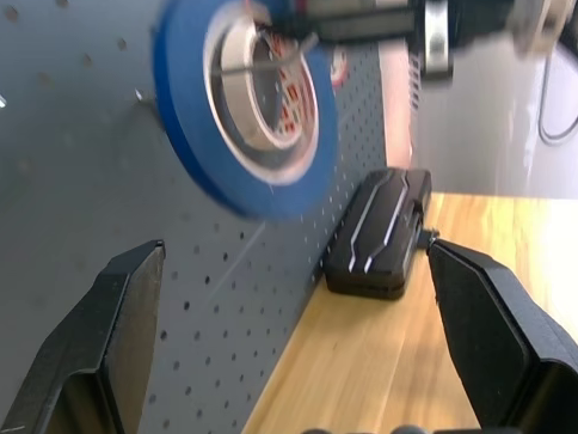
[INFO] point <348, 293>/point <149, 420> closer to camera: Point <149, 420>
[INFO] farther-by point <97, 53> vs point <50, 433>: 13.7 centimeters
[INFO] real distance point <492, 79> to point <361, 393>: 71.0 centimeters
[INFO] distance camera to point <492, 79>: 87.3 centimeters
